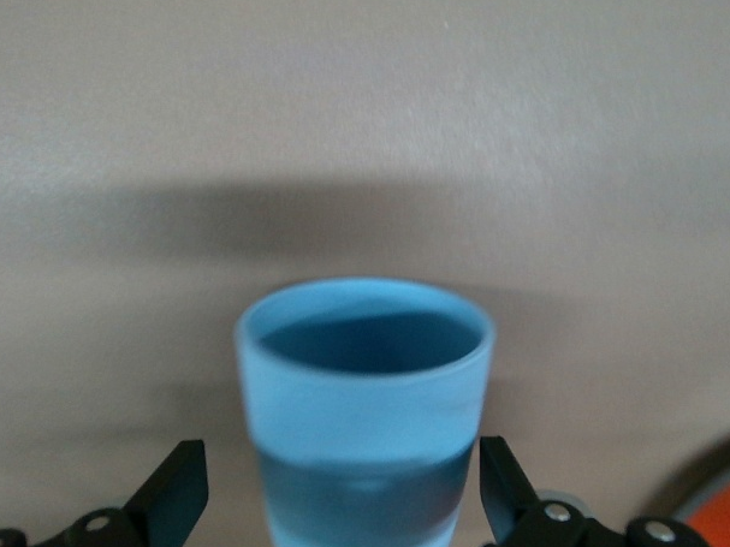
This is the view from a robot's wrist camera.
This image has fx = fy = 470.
Question: I'd like the distance from the camera to the point at [81, 135]. (Unit: mm)
Answer: 156 mm.

Question: Point to the cup.
Answer: [366, 390]

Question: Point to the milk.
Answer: No milk in view.

Question: Is the point at [550, 521] nearer to the camera than the point at [534, 435], or the other way round?
Answer: The point at [550, 521].

